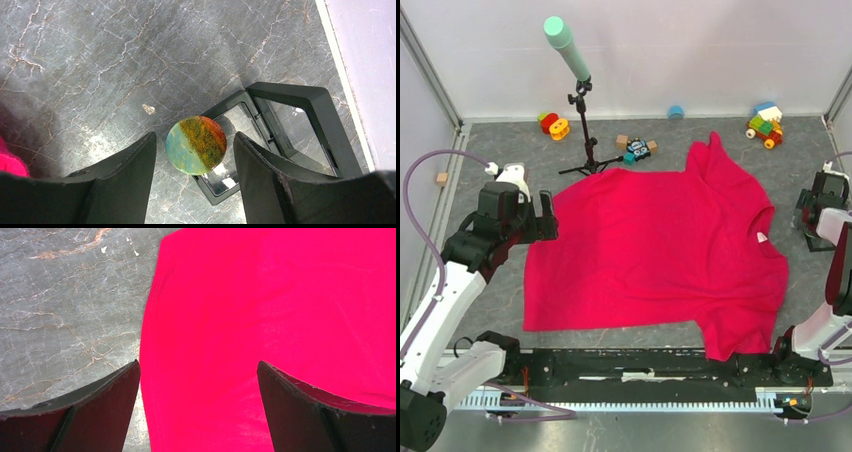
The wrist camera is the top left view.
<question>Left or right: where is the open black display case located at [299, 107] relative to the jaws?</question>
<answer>Pretty sure it's right.</answer>
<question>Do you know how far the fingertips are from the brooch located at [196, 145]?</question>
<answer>1.0 cm from the fingertips.</answer>
